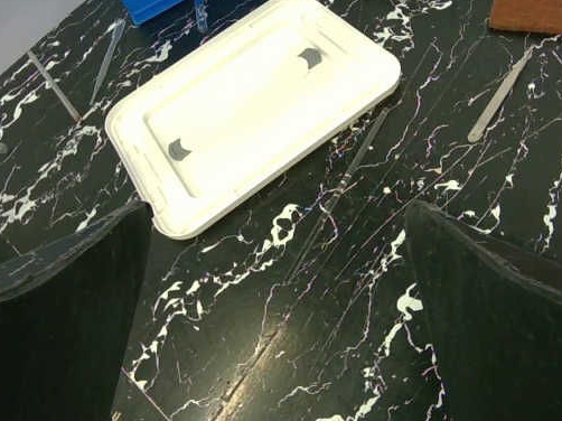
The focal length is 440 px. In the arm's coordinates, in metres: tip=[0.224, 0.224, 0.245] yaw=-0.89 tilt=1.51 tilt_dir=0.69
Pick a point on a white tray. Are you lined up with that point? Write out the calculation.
White tray: at (208, 131)
Where the gripper would land if lowered straight down: (367, 359)
Offset right in the image ≈ -0.143 m
Offset up in the image ≈ 0.240 m
Image right, in the arm's axes = (cos(yaw), sin(yaw)) = (cos(-0.89), sin(-0.89)) = (0.629, -0.777)
Image up, in the arm's axes = (-sin(yaw), cos(yaw)) = (0.777, 0.629)
Move = offset right * image right + offset up * image up = -0.143 * (0.629, -0.777) + 0.240 * (0.777, 0.629) = (0.097, 0.262) m
Goal = tip + move = (0.224, 0.224) + (0.097, 0.262) = (0.321, 0.486) m
Length of the move = sqrt(0.097^2 + 0.262^2) = 0.279 m
Lined up (within 0.02 m)? 0.279 >= 0.02, so no
